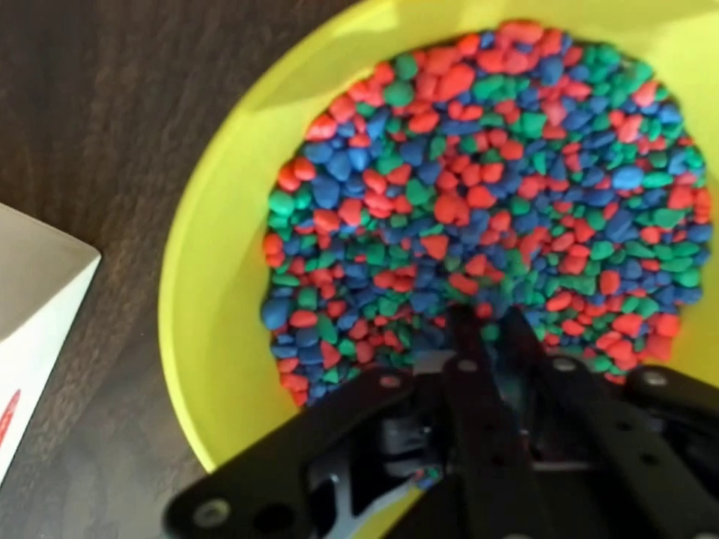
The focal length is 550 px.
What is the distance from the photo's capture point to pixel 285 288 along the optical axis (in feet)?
0.556

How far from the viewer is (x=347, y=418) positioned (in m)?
0.106

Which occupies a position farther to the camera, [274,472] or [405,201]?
[405,201]

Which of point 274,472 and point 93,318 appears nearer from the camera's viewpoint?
point 274,472

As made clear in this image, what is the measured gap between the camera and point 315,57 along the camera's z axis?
0.366 ft

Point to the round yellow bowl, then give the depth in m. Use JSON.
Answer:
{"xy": [225, 291], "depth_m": 0.154}

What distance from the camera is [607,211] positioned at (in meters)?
0.155

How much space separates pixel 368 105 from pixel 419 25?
0.077ft

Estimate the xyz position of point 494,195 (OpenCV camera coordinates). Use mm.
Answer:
(37, -21, 150)

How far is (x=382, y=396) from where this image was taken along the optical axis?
113mm

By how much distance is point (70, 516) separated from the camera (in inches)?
9.88

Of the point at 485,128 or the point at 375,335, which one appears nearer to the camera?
the point at 485,128

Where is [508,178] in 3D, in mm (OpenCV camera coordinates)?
(41, -25, 149)

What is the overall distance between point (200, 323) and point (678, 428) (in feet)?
0.376

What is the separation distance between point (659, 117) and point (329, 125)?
8.5 centimetres

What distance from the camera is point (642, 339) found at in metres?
0.173

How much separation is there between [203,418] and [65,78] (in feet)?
0.364

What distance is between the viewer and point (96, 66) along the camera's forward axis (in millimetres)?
171
